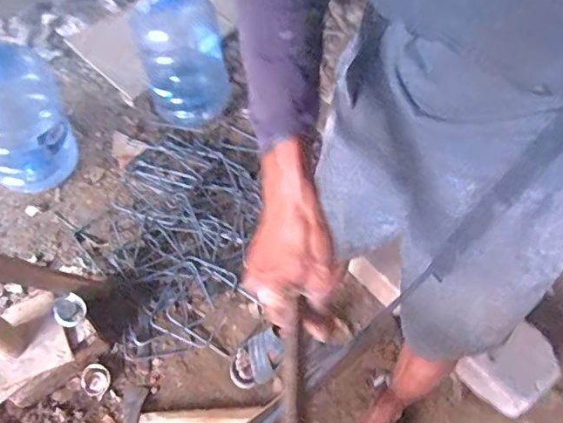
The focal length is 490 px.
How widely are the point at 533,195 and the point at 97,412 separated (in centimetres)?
110.8

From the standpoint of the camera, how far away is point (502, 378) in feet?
4.148

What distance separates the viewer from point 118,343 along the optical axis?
1286 millimetres

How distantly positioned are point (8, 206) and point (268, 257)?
1.458 meters

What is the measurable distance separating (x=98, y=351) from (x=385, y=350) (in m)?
0.761

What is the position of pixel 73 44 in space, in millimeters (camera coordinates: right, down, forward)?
(-843, -664, 1990)

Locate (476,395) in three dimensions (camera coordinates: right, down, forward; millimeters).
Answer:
(508, 489, 1286)

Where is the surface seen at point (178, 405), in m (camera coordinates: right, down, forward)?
(-0.270, 0.505, 1.201)

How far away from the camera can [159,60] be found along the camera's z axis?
1.663 meters

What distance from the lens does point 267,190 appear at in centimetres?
43.2

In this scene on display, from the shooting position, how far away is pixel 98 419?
115.5cm

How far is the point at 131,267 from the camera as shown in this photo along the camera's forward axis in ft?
4.645

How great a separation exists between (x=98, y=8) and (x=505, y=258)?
6.799ft

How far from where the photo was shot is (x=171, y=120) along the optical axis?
1.812 m

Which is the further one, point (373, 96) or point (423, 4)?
point (373, 96)

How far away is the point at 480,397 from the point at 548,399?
0.746 feet

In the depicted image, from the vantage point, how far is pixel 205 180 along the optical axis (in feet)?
5.359

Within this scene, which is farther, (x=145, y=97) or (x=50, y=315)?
(x=145, y=97)

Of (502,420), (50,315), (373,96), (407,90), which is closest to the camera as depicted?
(407,90)

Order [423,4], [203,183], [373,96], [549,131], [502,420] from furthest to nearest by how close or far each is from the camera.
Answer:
[203,183], [502,420], [373,96], [549,131], [423,4]

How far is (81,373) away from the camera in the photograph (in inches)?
47.65

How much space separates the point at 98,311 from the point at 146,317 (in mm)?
135

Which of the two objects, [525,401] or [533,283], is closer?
[533,283]
